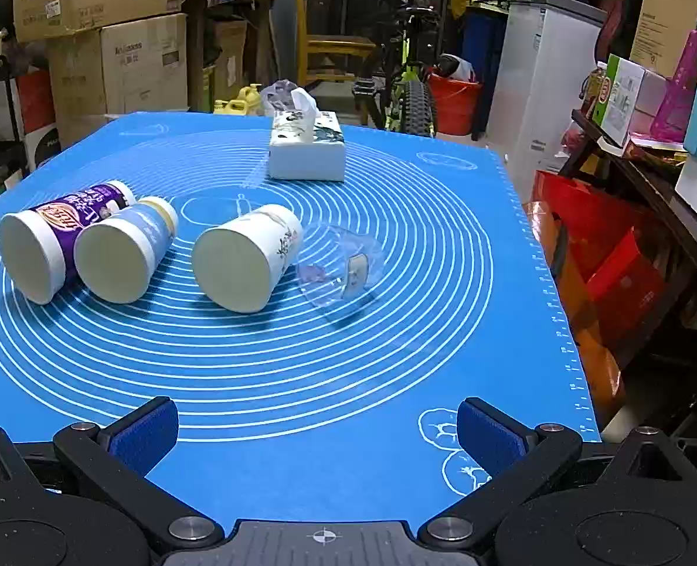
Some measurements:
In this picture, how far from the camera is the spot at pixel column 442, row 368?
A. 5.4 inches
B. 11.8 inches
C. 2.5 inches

B.

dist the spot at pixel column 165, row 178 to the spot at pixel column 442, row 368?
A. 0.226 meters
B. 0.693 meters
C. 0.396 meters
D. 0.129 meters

C.

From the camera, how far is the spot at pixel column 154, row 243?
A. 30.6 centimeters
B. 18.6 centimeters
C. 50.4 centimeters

A.

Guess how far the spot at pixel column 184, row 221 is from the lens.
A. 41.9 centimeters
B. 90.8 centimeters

A.

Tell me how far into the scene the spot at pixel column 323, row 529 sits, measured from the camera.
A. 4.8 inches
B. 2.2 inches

B.

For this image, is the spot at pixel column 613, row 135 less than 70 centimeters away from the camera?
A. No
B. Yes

A.

